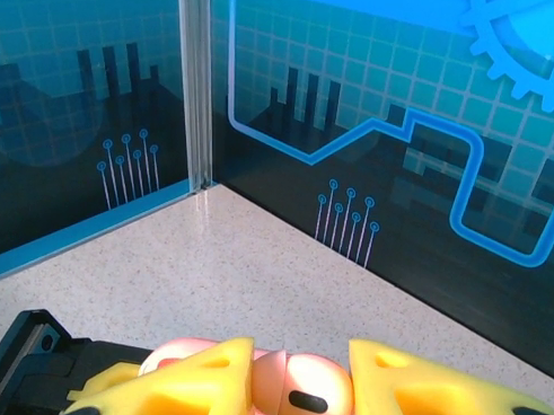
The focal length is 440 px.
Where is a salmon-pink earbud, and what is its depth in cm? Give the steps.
Pixel: (302, 390)
Edges: (266, 414), (343, 370)
Apparent size = √((343 − 266)² + (414 − 370)²) = 89 px
Physical size ≈ 1.7 cm
Distance = focal length × physical size / apparent size = 440 × 1.7 / 89 = 8.4 cm
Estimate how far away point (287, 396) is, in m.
0.08
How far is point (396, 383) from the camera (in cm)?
7.0
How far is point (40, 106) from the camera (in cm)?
68.9
